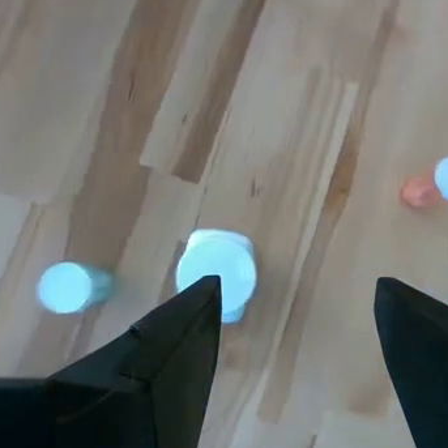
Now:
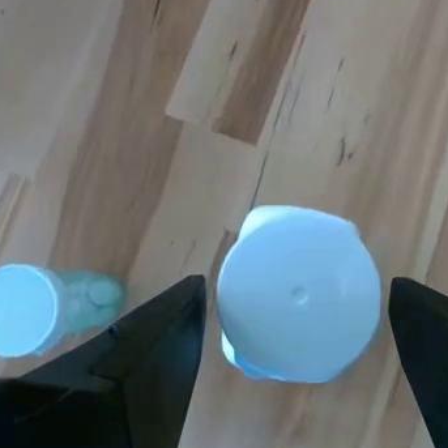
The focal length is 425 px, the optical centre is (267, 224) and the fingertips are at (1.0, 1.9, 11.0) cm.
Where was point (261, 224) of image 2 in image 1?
[197, 243]
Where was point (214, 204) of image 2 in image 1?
[171, 223]
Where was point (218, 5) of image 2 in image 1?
[174, 88]
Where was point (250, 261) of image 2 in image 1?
[191, 266]
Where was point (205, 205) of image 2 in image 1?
[165, 224]
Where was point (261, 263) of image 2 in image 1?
[197, 267]
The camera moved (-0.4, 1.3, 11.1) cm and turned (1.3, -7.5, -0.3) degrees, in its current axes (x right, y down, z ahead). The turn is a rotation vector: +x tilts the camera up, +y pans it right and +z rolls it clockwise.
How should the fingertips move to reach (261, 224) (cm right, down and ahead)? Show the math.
Match in image 1: (197, 243)
Lens distortion: small
Without the rotation = (197, 243) rotated by (-1.3, 7.5, 0.3) degrees = (253, 252)
Parallax in y = 252 − 224 = 28 px
Pixels from centre = 252 − 224 = 28 px
Depth = (focal length × move down − pixels from centre × move ahead) ÷ parallax = (425 × 1.3 − 28 × 11.1) ÷ 28 = (552.5 − 310.8) ÷ 28 = 241.7 ÷ 28 = 8.6 cm
Right of the camera = (x − centre x) × depth ÷ focal length = (261 − 267) × 8.6 ÷ 425 = -0.1 cm
Down from the camera = (y − centre y) × depth ÷ focal length = (224 − 224) × 8.6 ÷ 425 = 0.0 cm
From the fingertips = (right, down, depth) − fingertips = (-0.1, 0.0, 8.6) − (1.0, 1.9, 11.0) = (-1.1, -1.9, -2.4) cm
Between the fingers? no
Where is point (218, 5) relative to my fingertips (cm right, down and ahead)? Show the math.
Match in image 1: (174, 88)
Lens distortion: small
Without the rotation = (174, 88) rotated by (-1.3, 7.5, 0.3) degrees = (232, 101)
Parallax in y = 101 − 5 = 96 px
Pixels from centre = 101 − 224 = -123 px
Depth = (focal length × move down − pixels from centre × move ahead) ÷ parallax = (425 × 1.3 − (-123) × 11.1) ÷ 96 = (552.5 − (-1365.3)) ÷ 96 = 1917.8 ÷ 96 = 20.0 cm
Right of the camera = (x − centre x) × depth ÷ focal length = (218 − 267) × 20.0 ÷ 425 = -2.3 cm
Down from the camera = (y − centre y) × depth ÷ focal length = (5 − 224) × 20.0 ÷ 425 = -10.3 cm
From the fingertips = (right, down, depth) − fingertips = (-2.3, -10.3, 20.0) − (1.0, 1.9, 11.0) = (-3.3, -12.2, 9.0) cm
Between the fingers? no
